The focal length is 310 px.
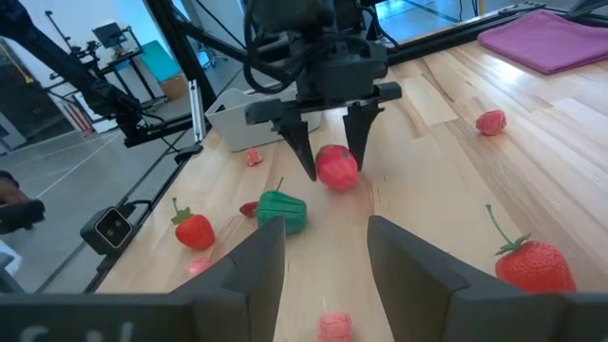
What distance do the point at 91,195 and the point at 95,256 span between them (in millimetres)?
3188

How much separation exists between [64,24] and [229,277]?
5.743m

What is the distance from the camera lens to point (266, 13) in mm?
260

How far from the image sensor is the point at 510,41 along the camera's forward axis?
0.534 meters

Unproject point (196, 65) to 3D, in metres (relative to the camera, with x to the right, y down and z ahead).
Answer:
(-0.243, -0.248, 0.701)

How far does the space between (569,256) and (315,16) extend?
0.895 feet

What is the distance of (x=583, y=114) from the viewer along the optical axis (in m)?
0.333

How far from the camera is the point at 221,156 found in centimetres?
57.1

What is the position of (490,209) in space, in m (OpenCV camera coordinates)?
(0.166, 0.032, 0.269)

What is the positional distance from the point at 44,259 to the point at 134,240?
2593 millimetres

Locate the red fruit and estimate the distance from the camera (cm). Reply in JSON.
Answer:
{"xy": [334, 166], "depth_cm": 34.2}

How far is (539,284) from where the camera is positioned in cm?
17.9

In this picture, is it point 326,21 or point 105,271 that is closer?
point 326,21

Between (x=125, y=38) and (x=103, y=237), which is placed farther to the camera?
(x=125, y=38)

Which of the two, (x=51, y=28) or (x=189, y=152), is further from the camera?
(x=51, y=28)

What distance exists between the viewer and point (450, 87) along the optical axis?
490 mm

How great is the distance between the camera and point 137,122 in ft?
2.665

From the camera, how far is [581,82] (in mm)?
384
